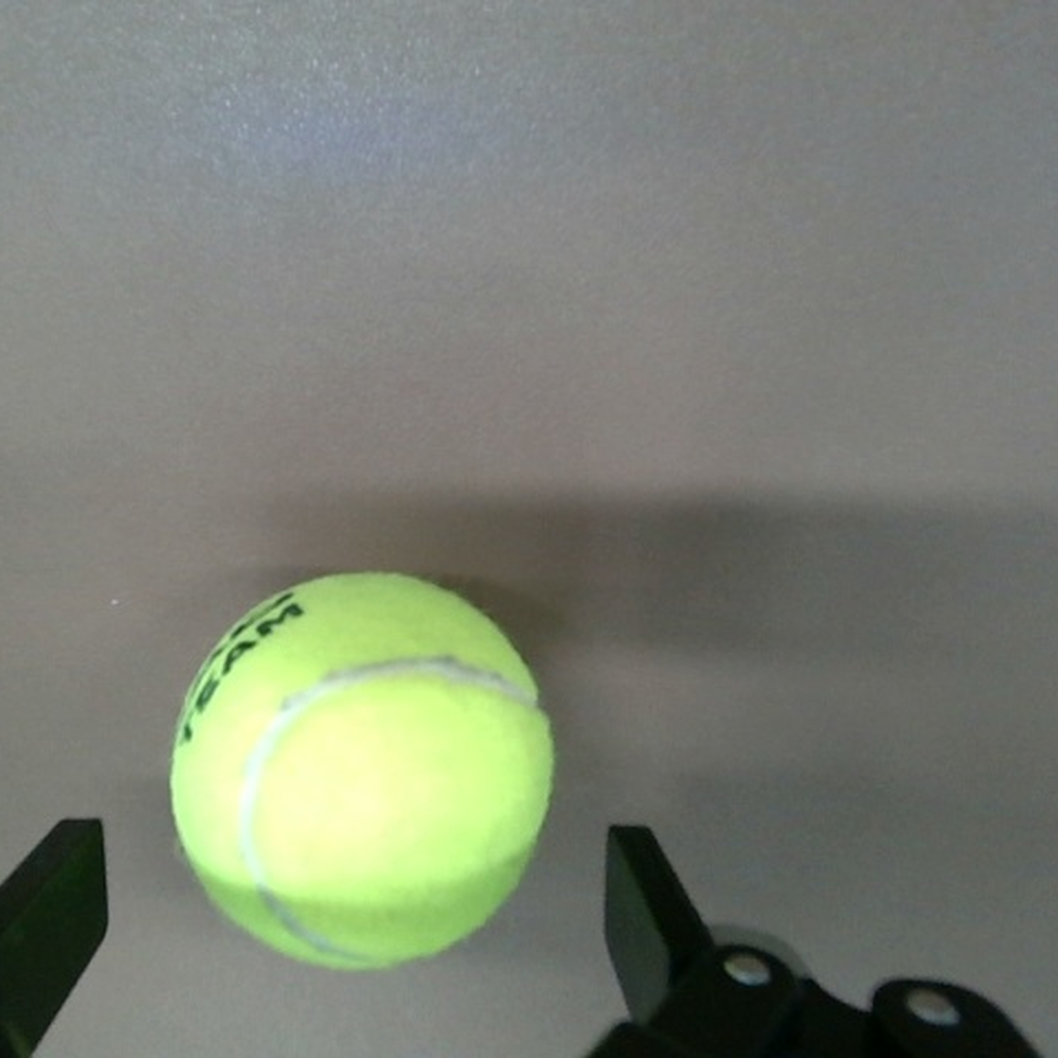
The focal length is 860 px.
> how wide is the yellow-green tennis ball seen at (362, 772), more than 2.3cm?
yes
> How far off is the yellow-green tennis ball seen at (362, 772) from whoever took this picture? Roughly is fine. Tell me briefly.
The camera sees the yellow-green tennis ball seen at (362, 772) at a depth of 0.12m.
